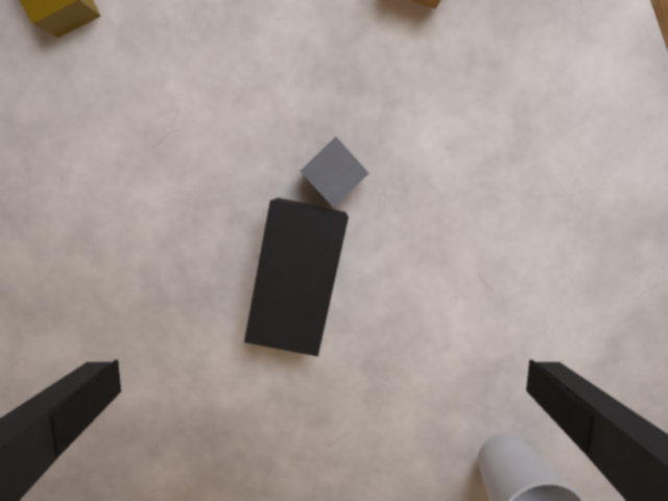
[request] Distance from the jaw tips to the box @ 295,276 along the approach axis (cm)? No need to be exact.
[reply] Approx. 21 cm
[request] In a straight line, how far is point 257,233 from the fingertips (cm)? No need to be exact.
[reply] Approx. 27 cm
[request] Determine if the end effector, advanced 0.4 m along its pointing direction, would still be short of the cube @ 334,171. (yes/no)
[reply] No
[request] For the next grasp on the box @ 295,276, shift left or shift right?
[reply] Left
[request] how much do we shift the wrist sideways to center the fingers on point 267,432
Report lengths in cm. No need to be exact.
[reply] Left: 6 cm
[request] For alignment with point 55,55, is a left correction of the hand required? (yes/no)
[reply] Yes
